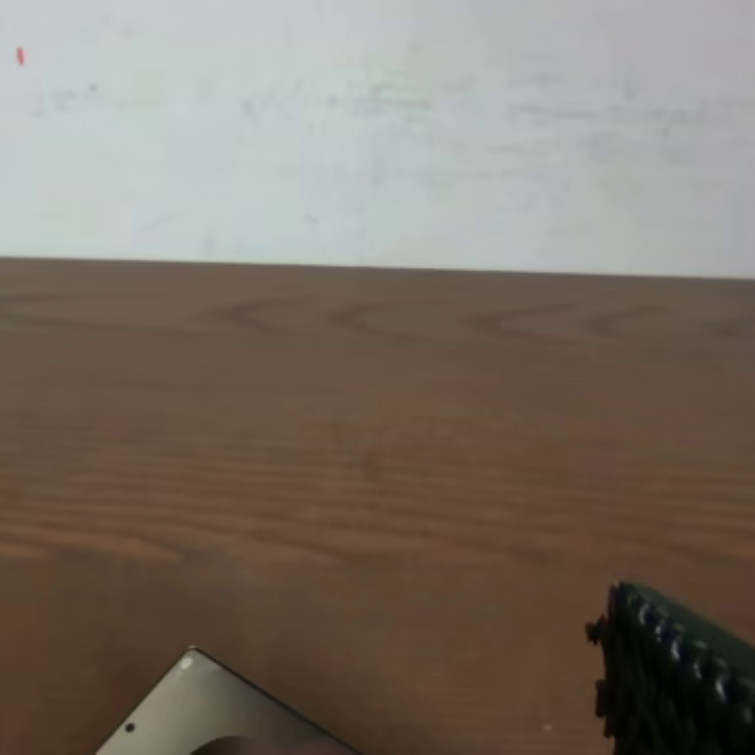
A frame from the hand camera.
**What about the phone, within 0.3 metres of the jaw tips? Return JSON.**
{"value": true}

